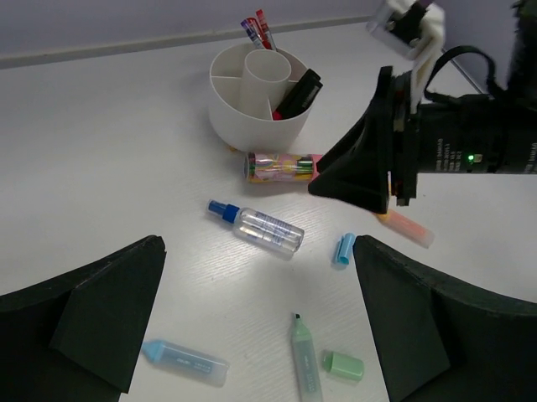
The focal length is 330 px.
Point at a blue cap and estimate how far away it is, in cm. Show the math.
Pixel: (228, 211)
Edges: (209, 204), (236, 215)
Span in pixels = √((236 − 209)² + (215 − 204)²) = 29 px
Actual span ≈ 3.8 cm
Depth = focal length × actual span ÷ span in pixels = 330 × 3.8 ÷ 29 = 43.2 cm
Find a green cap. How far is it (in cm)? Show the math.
Pixel: (344, 366)
Edges: (323, 360), (362, 371)
Span in pixels = √((362 − 323)² + (371 − 360)²) = 41 px
Actual span ≈ 4.6 cm
Depth = focal length × actual span ÷ span in pixels = 330 × 4.6 ÷ 41 = 37.0 cm
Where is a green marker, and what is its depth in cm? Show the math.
Pixel: (300, 338)
Edges: (295, 360), (315, 357)
Span in pixels = √((315 − 295)² + (360 − 357)²) = 20 px
Actual span ≈ 2.3 cm
Depth = focal length × actual span ÷ span in pixels = 330 × 2.3 ÷ 20 = 37.9 cm
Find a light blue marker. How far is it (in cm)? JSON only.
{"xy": [207, 368], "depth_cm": 34.7}
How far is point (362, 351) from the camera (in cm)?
39.6
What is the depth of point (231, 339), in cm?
37.2
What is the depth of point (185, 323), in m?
0.369
